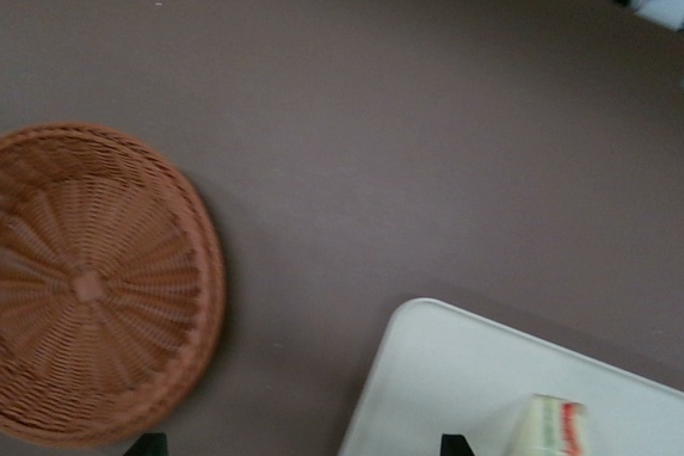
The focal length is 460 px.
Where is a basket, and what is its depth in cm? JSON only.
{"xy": [91, 272], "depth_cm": 44.9}
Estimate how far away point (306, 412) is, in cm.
45.8
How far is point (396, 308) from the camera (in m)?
0.449
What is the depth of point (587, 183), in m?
0.438
